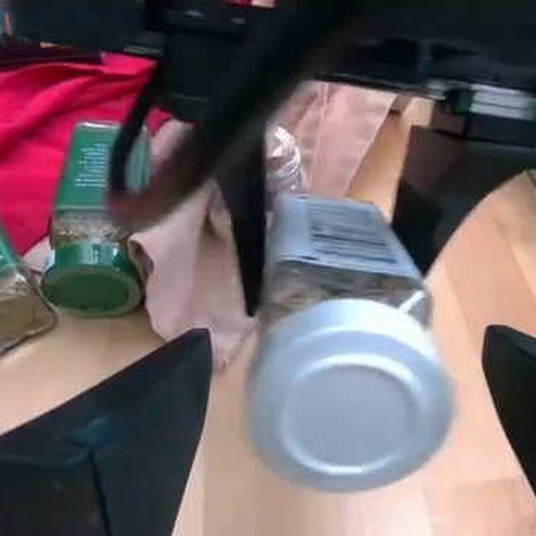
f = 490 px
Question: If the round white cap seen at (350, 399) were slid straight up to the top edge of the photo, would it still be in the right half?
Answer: yes

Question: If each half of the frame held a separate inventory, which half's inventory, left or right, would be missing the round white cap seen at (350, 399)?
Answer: left

